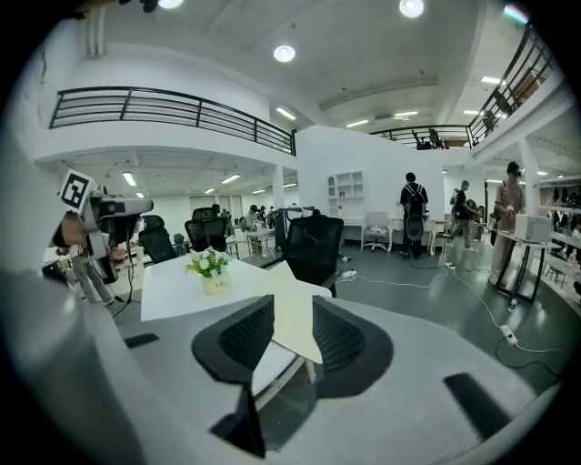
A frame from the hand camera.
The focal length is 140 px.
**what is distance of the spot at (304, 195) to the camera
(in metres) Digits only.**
4.2

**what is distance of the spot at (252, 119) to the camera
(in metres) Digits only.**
3.0

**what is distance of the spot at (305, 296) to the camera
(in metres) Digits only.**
0.5

